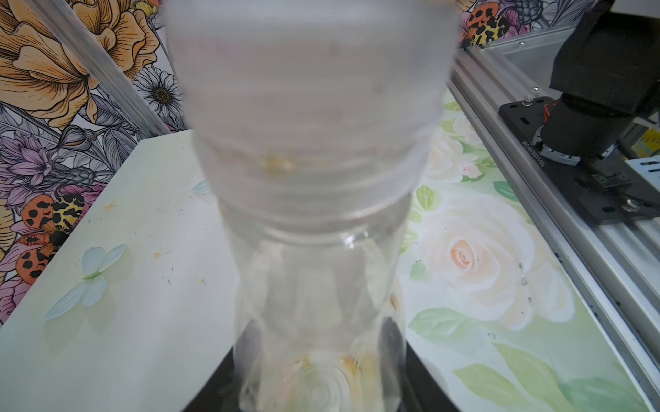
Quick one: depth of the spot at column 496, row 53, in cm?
45.4
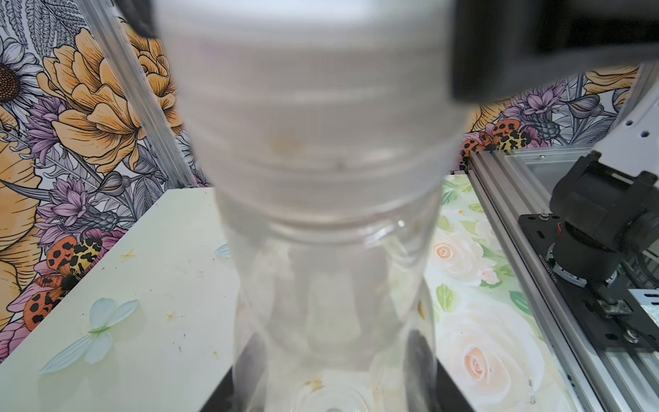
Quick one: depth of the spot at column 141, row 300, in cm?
44.9
